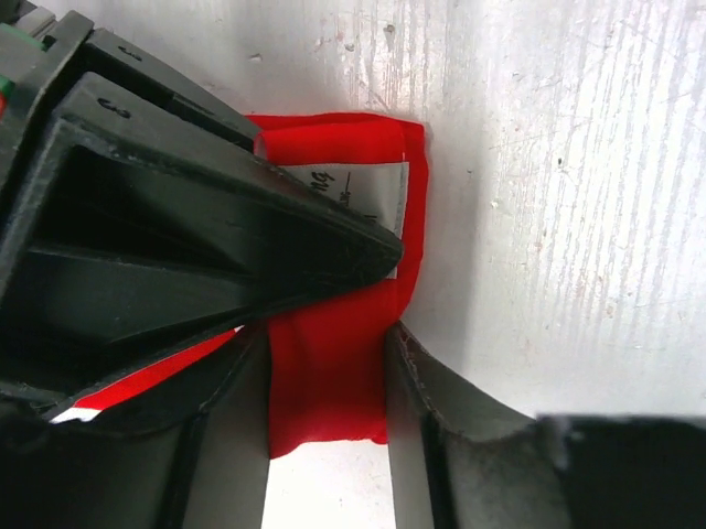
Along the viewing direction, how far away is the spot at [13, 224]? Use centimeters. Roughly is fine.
7 centimetres
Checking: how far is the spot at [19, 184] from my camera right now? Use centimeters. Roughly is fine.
7 centimetres
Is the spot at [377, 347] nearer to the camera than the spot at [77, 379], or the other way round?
the spot at [77, 379]
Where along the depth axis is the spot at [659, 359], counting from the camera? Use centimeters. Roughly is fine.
13 centimetres
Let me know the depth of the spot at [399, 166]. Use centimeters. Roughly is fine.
12 centimetres
